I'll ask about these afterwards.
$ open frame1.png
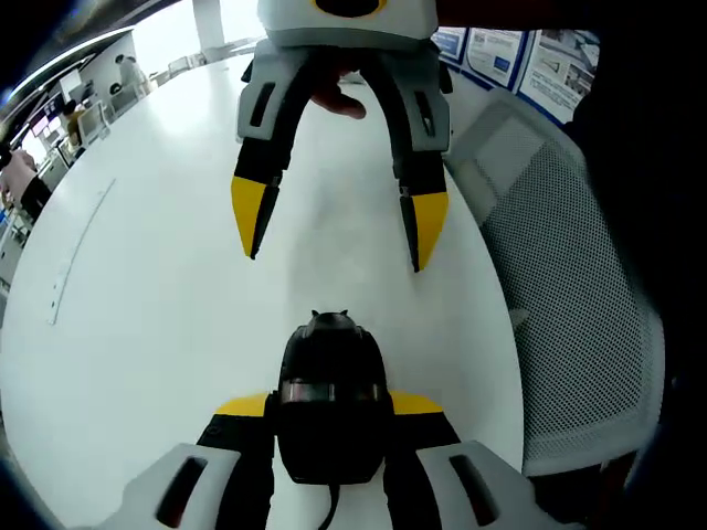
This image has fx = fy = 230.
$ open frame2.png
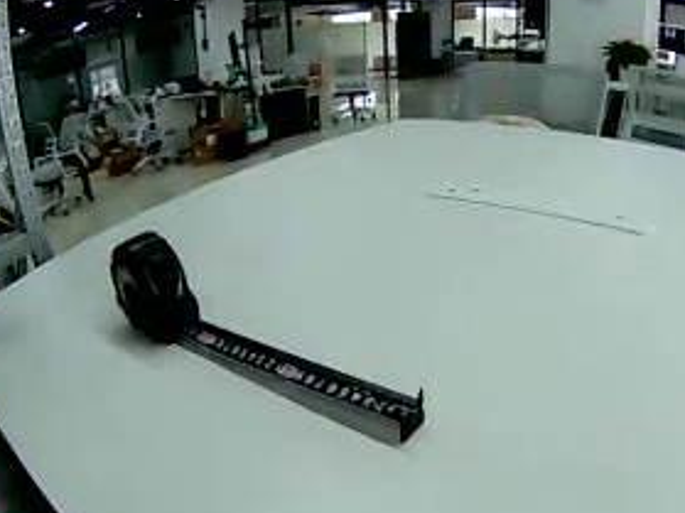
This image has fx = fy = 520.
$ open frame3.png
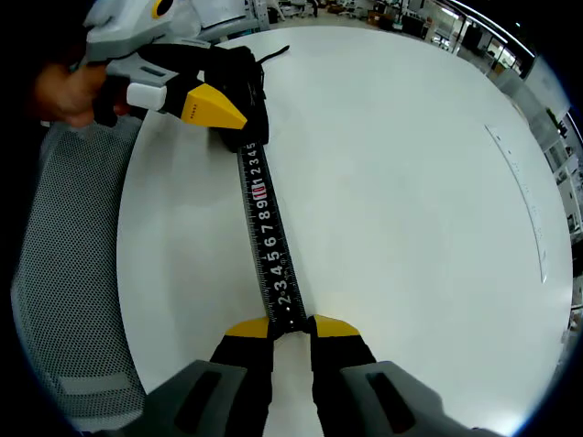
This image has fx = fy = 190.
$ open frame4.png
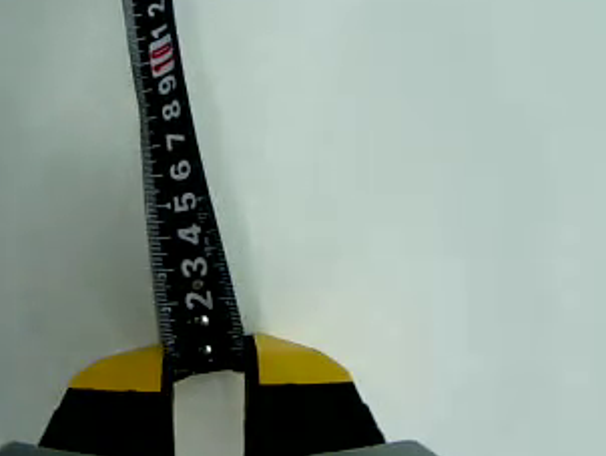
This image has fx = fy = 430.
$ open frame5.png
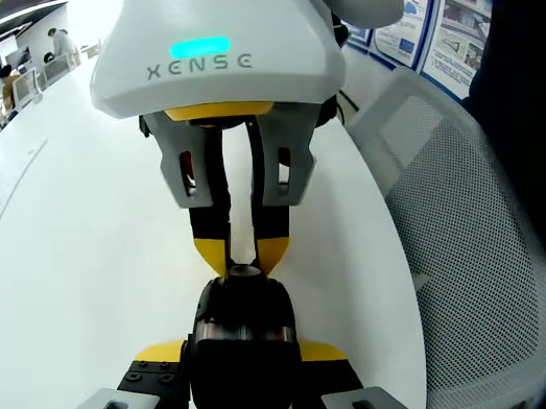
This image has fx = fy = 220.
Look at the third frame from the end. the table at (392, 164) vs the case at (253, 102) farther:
table
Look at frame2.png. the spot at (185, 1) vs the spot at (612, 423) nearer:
spot at (612, 423)
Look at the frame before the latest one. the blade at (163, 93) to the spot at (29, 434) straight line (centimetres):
13.9
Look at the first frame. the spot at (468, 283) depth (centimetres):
19.5
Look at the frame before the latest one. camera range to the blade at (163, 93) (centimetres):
12.9
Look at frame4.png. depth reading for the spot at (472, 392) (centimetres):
14.6
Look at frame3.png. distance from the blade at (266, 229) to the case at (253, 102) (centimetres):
10.2
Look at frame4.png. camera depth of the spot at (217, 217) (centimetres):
13.5
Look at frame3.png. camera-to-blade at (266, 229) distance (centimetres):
12.8
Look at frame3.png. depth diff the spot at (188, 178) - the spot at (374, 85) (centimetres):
-3.4
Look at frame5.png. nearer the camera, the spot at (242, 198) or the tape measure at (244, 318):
tape measure at (244, 318)
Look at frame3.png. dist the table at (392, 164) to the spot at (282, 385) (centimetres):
21.0
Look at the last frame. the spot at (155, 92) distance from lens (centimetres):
3.5
